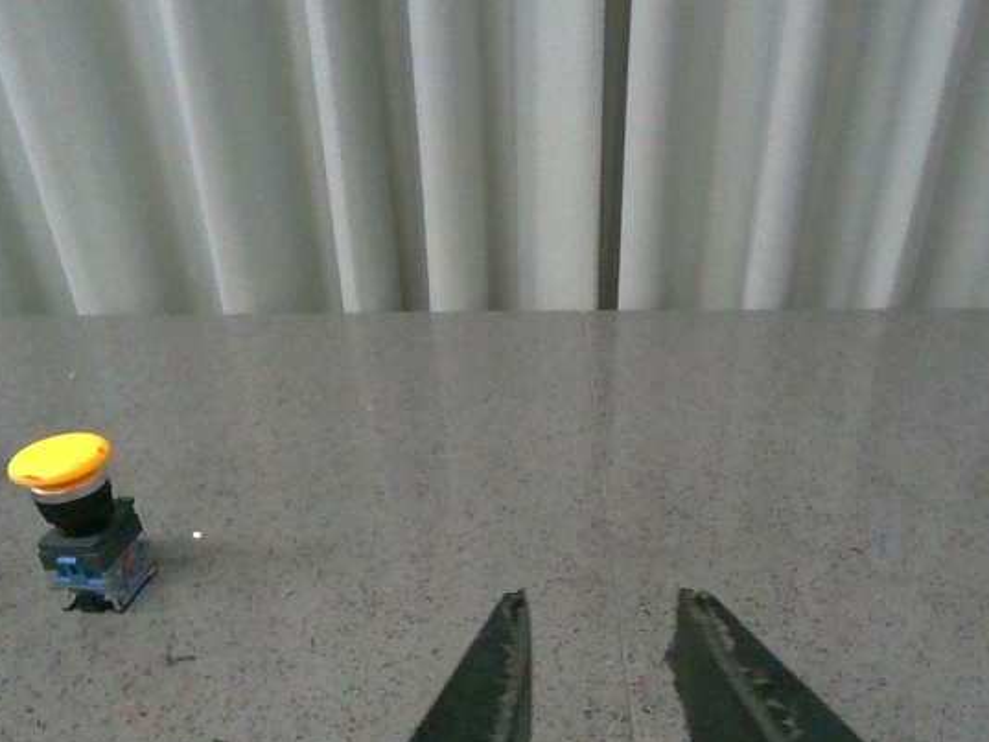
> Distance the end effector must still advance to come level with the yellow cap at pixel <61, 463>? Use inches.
7.2
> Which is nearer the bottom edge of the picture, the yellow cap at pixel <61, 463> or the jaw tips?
the jaw tips
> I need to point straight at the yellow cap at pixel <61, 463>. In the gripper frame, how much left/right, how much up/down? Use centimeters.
left 19.9, then down 8.7
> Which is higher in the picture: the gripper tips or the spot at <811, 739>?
the gripper tips
